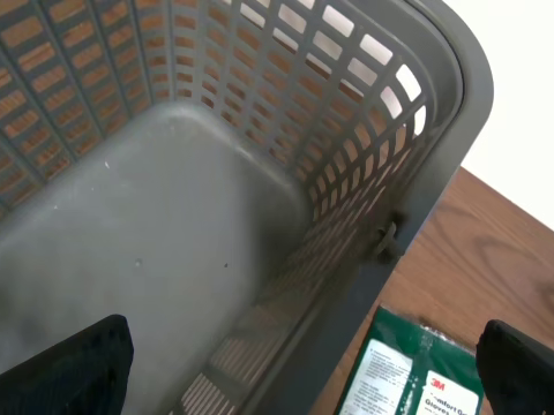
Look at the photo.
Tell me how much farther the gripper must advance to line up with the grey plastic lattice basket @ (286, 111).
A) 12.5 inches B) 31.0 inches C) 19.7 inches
A) 12.5 inches
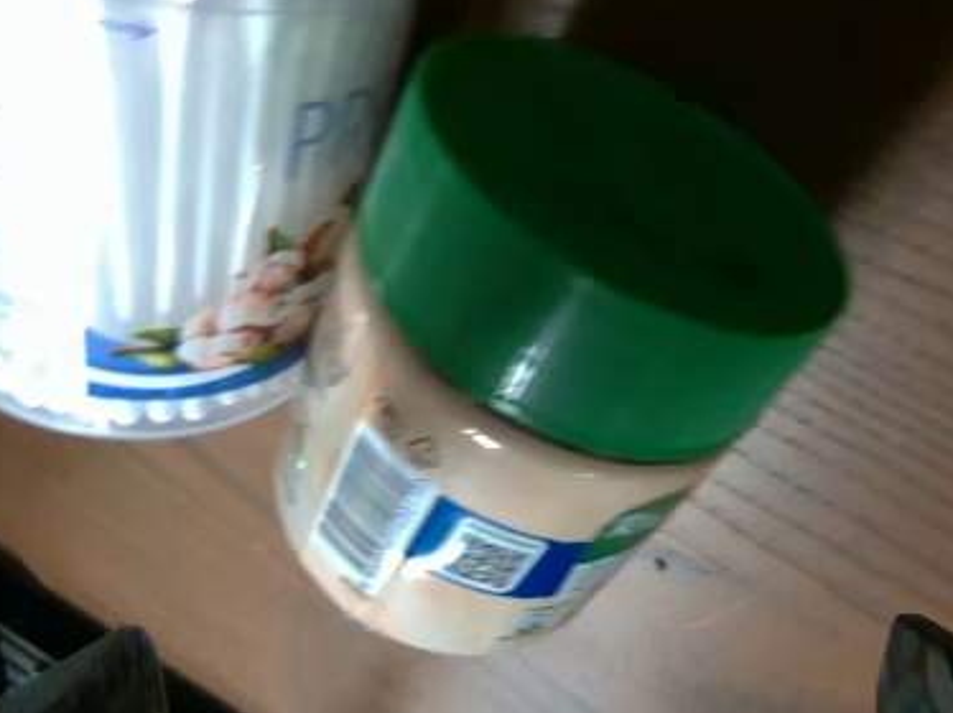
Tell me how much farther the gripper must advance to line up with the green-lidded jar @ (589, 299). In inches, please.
0.6 inches
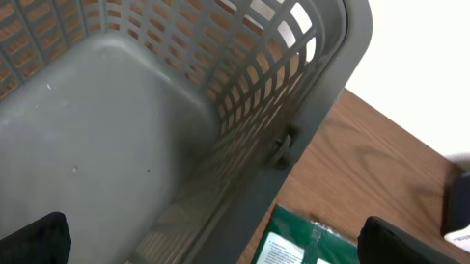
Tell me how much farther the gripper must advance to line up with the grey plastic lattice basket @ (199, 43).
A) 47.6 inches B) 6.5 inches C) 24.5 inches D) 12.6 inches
D) 12.6 inches
